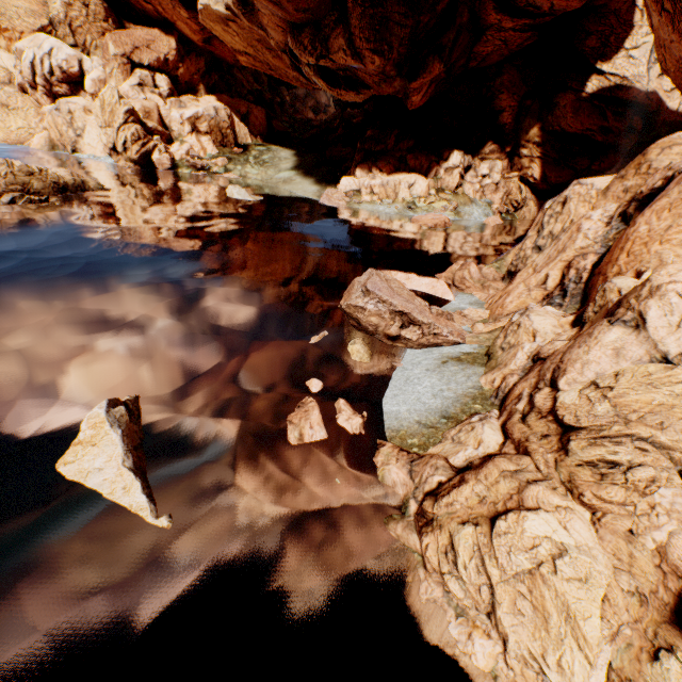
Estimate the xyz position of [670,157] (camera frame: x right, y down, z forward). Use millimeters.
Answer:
(12203, -6801, 12617)

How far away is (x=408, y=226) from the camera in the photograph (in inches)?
1313

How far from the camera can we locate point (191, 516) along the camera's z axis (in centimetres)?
730

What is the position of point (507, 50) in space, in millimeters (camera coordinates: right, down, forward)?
(17973, -31295, 36750)

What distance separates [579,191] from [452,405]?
42.6 feet

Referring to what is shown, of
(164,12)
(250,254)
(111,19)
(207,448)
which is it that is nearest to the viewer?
(207,448)

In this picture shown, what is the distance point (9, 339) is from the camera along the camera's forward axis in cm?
1160

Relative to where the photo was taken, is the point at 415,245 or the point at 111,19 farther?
the point at 111,19

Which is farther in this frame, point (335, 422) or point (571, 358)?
point (335, 422)

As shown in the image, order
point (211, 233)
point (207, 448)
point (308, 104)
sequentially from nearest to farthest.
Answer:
point (207, 448) < point (211, 233) < point (308, 104)

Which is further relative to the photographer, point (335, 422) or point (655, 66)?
point (655, 66)

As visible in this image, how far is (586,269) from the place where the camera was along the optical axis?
12852 mm

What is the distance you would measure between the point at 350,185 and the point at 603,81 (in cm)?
2943

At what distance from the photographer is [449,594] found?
6.40 metres

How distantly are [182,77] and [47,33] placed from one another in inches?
794

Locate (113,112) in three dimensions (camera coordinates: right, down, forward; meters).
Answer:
(-27.81, -27.94, 41.69)

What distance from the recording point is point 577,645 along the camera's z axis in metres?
4.86

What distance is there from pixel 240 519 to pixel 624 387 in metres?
8.23

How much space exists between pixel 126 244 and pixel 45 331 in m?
10.3

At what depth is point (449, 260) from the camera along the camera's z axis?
82.4 ft

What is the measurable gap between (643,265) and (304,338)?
1104 centimetres

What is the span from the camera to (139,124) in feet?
142

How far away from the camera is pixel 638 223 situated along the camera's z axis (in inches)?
398
